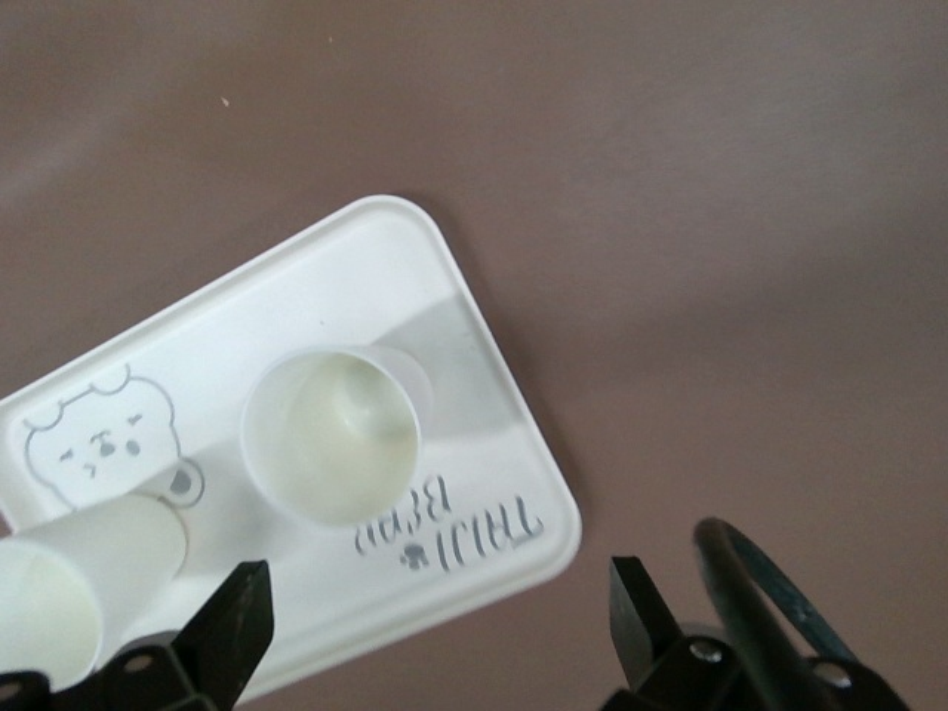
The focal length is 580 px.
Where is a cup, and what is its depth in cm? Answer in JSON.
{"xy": [334, 421], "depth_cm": 30.1}
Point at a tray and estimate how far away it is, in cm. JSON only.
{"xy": [139, 414], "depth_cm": 33.1}
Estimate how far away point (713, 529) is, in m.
0.120
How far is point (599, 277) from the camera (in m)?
0.295
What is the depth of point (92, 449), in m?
0.337
